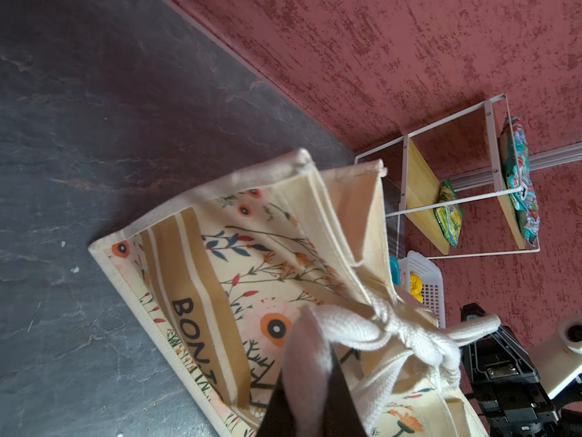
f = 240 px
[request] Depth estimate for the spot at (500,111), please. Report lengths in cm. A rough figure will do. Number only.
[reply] 45
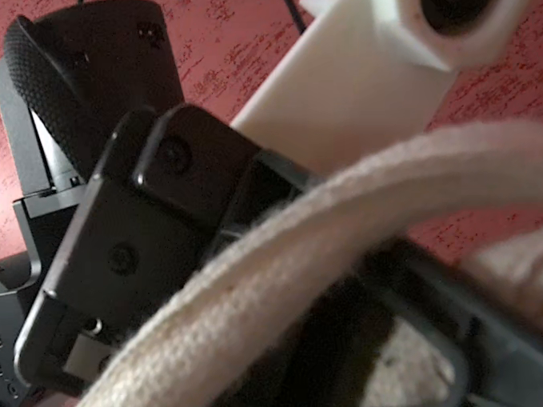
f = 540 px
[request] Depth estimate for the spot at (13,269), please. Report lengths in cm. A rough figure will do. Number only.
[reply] 22
